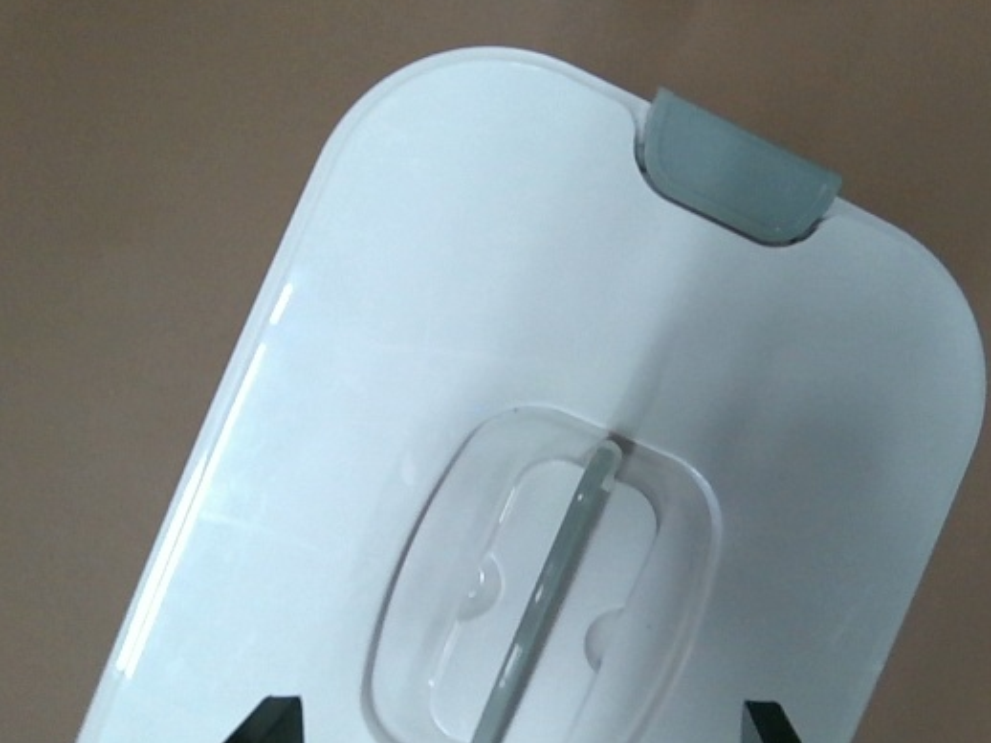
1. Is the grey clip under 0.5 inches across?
nope
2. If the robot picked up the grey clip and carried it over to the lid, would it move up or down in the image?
down
